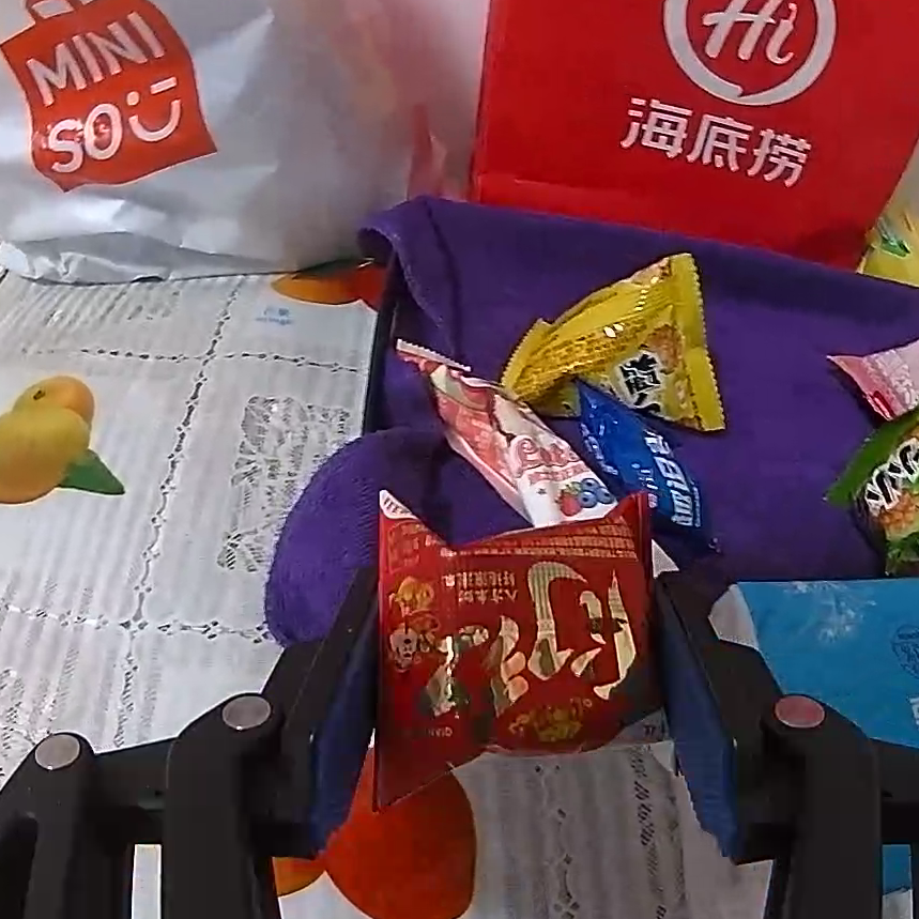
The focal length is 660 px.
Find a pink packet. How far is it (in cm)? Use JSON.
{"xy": [534, 470], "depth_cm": 19.3}
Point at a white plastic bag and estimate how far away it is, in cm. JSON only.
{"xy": [142, 69], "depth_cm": 20.2}
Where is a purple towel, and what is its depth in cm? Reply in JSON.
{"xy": [487, 272], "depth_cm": 30.7}
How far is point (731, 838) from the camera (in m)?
0.062
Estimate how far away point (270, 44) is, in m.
0.205
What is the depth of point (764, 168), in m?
0.296
